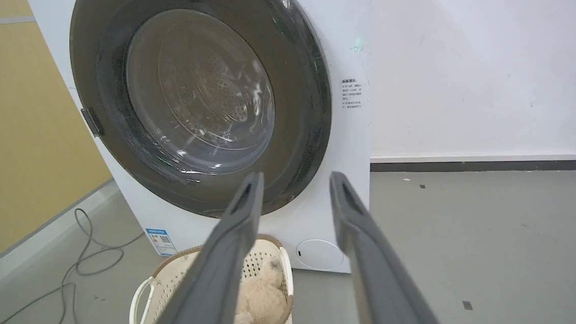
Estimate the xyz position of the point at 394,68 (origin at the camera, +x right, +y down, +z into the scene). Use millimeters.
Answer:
(361, -315, 832)

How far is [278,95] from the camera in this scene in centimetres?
40.5

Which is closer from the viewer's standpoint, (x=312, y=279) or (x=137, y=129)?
(x=137, y=129)

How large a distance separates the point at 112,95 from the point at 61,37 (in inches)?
5.56

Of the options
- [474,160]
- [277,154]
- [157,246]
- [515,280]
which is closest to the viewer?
[277,154]

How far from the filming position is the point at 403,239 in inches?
28.15

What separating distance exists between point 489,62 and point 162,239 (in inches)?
44.72

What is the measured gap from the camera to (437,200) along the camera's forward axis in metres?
0.834

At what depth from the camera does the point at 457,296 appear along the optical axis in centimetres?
54.7

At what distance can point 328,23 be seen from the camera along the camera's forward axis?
35.4 cm

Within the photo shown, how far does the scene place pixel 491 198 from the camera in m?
0.802

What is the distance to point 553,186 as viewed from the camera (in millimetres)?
796

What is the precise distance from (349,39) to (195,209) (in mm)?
460

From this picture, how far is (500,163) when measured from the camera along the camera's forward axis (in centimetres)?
89.2

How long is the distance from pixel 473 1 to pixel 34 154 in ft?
5.105

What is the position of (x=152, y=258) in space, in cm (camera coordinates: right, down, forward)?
(-43.9, 31.5, 79.9)

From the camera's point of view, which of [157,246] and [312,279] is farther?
[157,246]

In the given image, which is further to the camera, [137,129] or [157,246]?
[157,246]

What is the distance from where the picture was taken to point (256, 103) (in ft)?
1.584

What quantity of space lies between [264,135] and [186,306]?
45.2cm

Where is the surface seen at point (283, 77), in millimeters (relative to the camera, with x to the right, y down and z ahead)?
(-7, -129, 384)

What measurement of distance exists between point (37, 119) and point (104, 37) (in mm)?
785

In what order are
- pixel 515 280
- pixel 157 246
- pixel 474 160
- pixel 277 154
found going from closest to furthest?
1. pixel 277 154
2. pixel 515 280
3. pixel 157 246
4. pixel 474 160
